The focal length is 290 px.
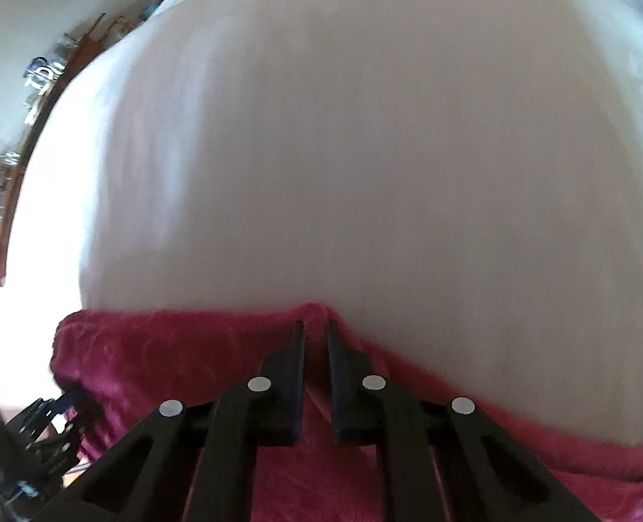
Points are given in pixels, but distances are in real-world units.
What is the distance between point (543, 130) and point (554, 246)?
0.232 ft

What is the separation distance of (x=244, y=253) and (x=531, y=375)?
0.621 ft

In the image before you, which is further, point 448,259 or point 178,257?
point 178,257

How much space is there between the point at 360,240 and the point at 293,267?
0.04 meters

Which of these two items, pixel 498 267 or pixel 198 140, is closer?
pixel 498 267

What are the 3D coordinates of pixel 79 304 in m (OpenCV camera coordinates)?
(-0.303, 0.055, 0.264)

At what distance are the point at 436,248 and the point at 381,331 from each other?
5.2cm

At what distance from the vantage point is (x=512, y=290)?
0.13 meters

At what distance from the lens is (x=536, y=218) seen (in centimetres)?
12.3

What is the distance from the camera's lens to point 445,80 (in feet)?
0.46

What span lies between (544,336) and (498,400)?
4.2 cm

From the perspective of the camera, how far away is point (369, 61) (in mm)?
157

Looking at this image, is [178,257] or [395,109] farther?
[178,257]

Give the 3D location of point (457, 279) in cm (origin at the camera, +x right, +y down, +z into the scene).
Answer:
(7.0, 0.9, 13.8)

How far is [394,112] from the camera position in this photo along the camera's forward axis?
0.490 feet

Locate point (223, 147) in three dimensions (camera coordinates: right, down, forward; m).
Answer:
(-0.070, -0.082, 0.188)

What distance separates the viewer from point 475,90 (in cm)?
13.5

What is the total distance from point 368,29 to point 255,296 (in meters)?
0.21

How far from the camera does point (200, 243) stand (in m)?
0.19

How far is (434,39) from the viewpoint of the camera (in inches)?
5.77

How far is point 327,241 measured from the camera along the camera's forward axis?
0.536 feet
